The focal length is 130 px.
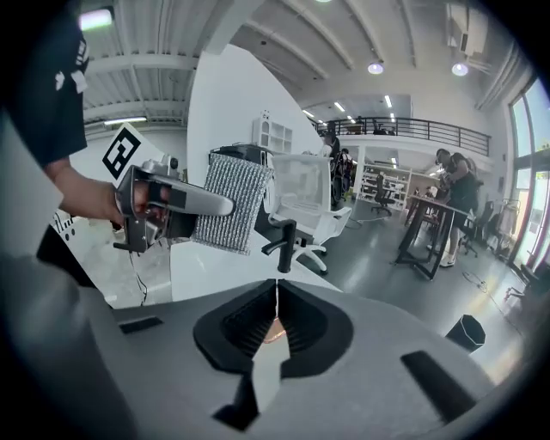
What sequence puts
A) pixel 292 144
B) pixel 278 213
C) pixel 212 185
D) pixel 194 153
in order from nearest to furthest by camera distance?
1. pixel 212 185
2. pixel 278 213
3. pixel 194 153
4. pixel 292 144

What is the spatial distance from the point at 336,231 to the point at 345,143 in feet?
16.817

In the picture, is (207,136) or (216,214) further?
(207,136)

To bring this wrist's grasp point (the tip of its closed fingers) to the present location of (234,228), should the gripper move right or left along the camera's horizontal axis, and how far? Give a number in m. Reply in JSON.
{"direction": "left", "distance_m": 0.050}

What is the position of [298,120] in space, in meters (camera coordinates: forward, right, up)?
(2.940, 0.529, 2.487)

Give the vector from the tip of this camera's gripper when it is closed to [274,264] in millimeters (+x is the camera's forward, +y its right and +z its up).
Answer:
(337, -7, -122)

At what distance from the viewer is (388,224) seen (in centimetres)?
228.5

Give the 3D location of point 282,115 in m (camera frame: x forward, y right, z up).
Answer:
(2.581, 0.089, 2.327)

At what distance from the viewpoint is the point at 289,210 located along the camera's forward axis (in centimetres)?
97.2

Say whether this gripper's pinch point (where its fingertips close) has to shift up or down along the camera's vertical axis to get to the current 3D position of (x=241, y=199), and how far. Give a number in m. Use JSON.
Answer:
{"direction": "up", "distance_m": 0.073}

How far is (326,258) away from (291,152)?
8.586ft

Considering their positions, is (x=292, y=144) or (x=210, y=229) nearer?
(x=210, y=229)

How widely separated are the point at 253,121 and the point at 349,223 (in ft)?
9.128

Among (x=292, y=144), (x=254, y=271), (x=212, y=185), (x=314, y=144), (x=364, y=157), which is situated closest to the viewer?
(x=212, y=185)

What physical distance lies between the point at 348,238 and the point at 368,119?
515.2 cm

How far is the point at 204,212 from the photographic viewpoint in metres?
0.135

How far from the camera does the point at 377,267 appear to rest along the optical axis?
115.2 centimetres

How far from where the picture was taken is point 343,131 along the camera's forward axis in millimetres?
4520

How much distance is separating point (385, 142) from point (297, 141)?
136.60 inches

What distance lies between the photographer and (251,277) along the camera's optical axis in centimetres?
38.0

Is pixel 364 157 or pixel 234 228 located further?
pixel 364 157

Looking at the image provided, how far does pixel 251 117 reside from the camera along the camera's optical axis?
2117 millimetres

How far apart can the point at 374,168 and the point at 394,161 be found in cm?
91.5

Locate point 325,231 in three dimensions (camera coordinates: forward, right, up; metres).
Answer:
(0.779, 0.293, -0.103)

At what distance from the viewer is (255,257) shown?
0.475 meters

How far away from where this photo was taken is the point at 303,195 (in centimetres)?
85.4

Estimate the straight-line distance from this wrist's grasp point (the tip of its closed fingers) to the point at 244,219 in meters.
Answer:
0.081
